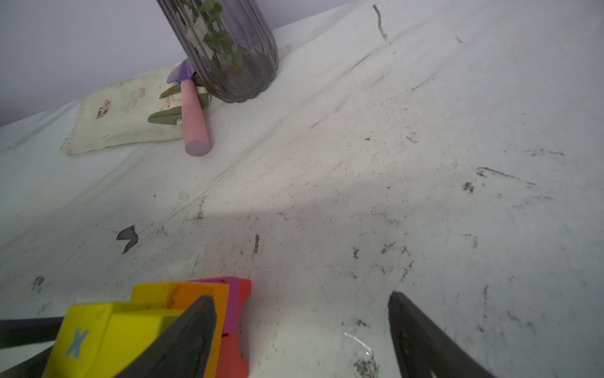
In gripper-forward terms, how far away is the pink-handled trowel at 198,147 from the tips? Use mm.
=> Roughly 166 mm.
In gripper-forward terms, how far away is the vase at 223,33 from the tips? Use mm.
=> Roughly 183 mm.
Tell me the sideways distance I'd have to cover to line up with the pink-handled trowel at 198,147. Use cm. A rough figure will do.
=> That's 11 cm left.
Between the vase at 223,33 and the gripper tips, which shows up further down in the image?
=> In the image, the gripper tips appear further down.
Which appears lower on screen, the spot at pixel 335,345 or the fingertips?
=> The spot at pixel 335,345 is lower in the image.
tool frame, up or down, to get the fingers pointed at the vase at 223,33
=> You'd move up.
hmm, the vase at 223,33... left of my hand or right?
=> Looks like left.
